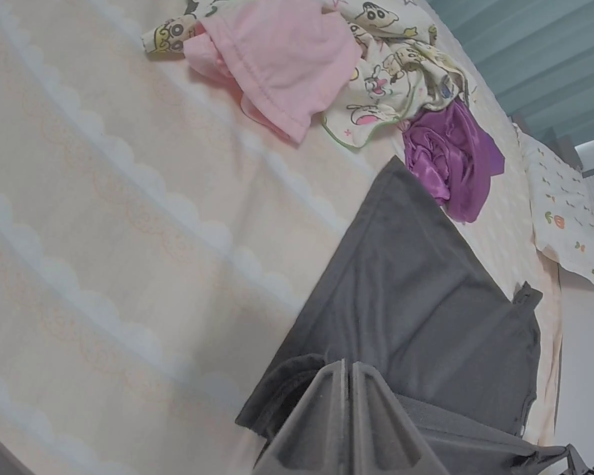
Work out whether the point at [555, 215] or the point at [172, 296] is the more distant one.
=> the point at [555, 215]
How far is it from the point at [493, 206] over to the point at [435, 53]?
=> 14.3 inches
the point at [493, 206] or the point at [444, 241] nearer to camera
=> the point at [444, 241]
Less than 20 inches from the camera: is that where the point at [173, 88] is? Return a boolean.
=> true
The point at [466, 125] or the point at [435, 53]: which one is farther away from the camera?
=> the point at [466, 125]
